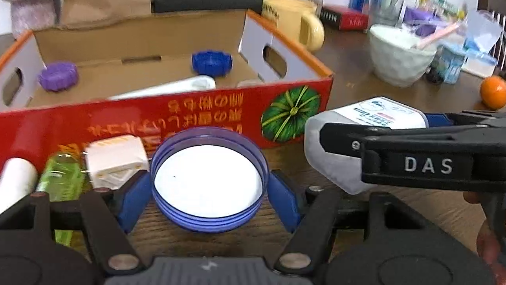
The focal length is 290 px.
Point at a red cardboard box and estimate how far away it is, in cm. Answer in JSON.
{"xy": [8, 115], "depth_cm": 18.2}
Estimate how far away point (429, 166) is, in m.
0.098
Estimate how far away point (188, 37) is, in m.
0.418
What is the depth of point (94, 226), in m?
0.075
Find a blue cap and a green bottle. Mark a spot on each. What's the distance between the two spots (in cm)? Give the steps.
Blue cap: at (213, 64), depth ~ 36.7 cm
Green bottle: at (62, 178), depth ~ 18.6 cm
Difference in the image plane ~ 15.0 cm
Depth difference = 36.7 - 18.6 = 18.1 cm
Straight-line distance = sqrt(difference in the image plane**2 + depth difference**2) = sqrt(15.0**2 + 18.1**2) = 23.5 cm
